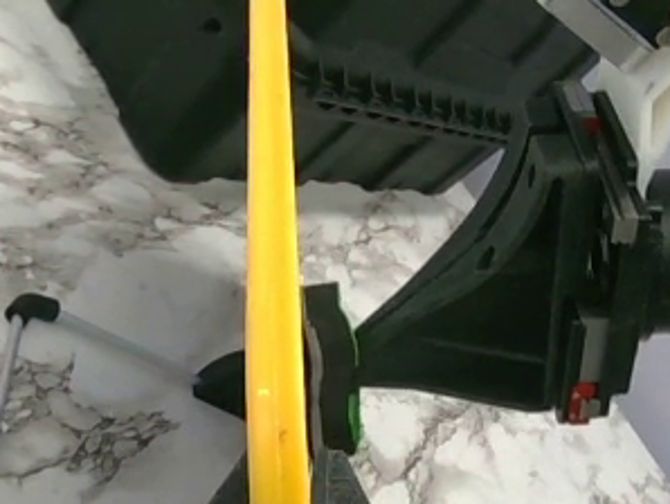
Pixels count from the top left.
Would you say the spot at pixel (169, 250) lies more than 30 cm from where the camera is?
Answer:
yes
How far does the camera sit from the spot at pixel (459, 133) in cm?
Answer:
67.7
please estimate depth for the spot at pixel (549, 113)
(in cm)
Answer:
29.8
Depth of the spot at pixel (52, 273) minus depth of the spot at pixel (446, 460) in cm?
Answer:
-14.4
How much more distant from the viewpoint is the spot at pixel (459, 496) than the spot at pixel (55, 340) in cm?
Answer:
15.5
